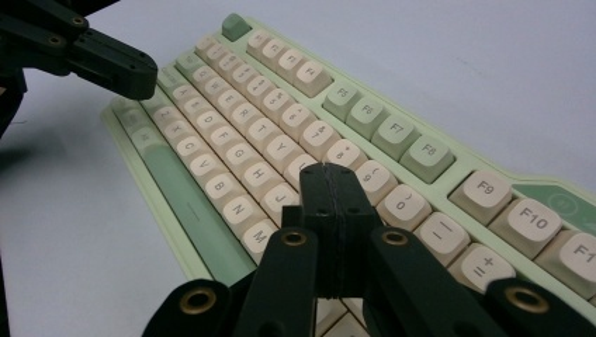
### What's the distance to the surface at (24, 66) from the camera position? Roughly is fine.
Approximately 15 centimeters.

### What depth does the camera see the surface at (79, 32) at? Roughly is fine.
Approximately 16 centimeters.

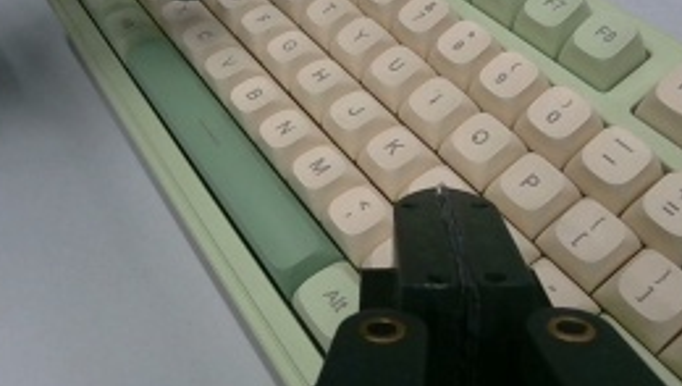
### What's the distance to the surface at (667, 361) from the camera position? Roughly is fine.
Approximately 11 centimeters.

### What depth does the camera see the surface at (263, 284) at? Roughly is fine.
Approximately 15 centimeters.

